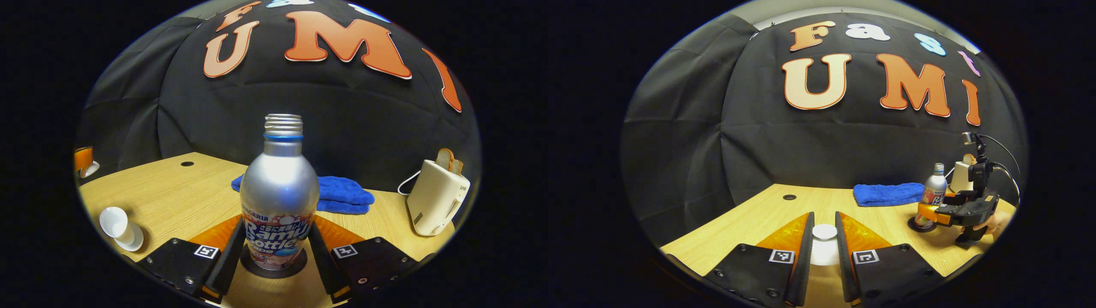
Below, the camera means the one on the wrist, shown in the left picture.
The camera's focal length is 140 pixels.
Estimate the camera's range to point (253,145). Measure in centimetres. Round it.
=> 42
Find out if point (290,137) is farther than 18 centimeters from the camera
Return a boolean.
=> false
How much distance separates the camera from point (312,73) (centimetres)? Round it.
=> 27
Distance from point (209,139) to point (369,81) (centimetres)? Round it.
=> 56
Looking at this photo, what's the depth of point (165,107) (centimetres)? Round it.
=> 44
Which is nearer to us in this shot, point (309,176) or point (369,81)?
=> point (309,176)
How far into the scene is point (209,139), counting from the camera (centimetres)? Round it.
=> 48
